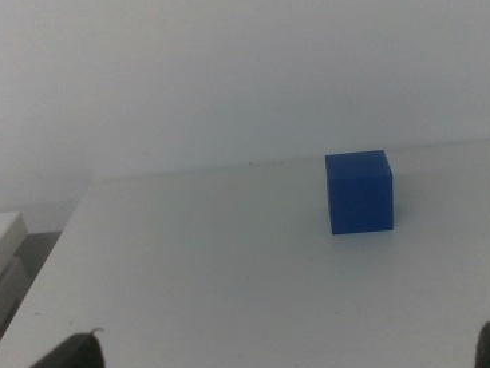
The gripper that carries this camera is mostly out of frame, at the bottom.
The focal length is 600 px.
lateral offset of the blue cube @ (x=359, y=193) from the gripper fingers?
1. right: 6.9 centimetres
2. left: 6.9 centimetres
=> 1
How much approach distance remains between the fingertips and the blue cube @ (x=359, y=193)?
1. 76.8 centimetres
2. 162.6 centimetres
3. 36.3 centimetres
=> 3
